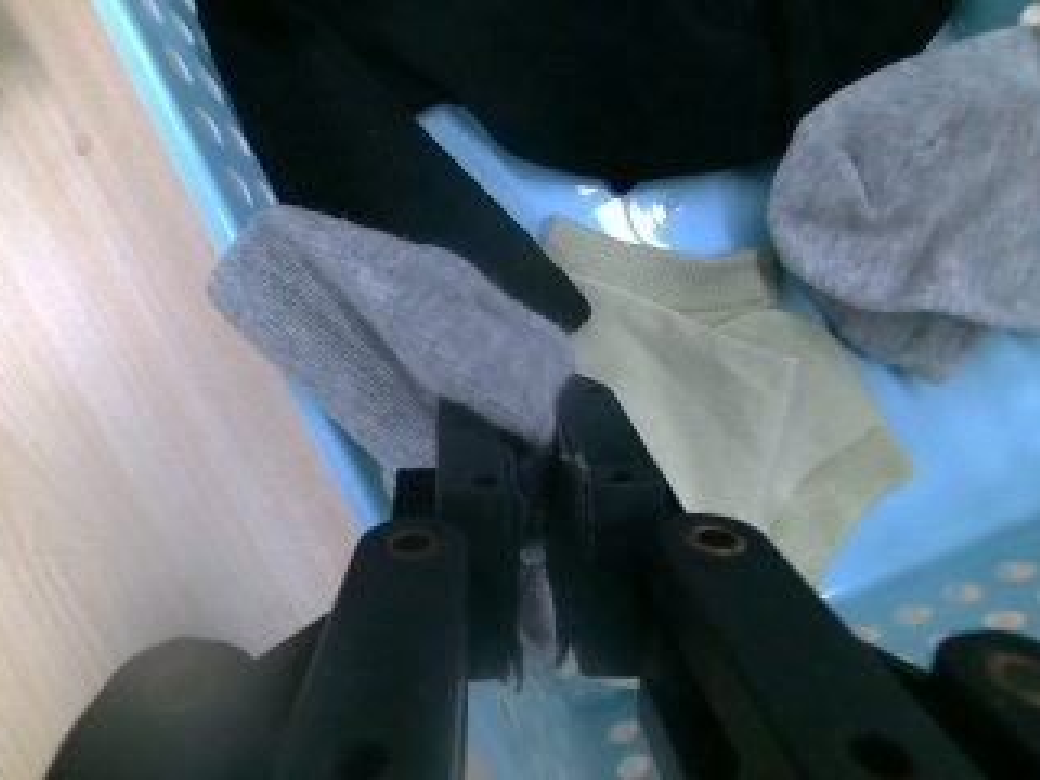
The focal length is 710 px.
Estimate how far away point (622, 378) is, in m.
0.21
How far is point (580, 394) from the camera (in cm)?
11.2
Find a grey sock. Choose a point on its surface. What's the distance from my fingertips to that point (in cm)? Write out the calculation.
Where the fingertips would meet: at (513, 430), depth: about 11.2 cm
Grey sock: at (911, 196), depth: about 17.8 cm
Ahead = object depth - fingertip depth = 17.8 - 11.2 = 6.6 cm
Right of the fingertips: about 10.6 cm
Down from the fingertips: about -5.5 cm
Straight-line distance = sqrt(ahead^2 + right^2 + down^2) = sqrt(6.6^2 + 10.6^2 + (-5.5)^2) = 13.6 cm
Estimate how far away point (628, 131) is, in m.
0.20
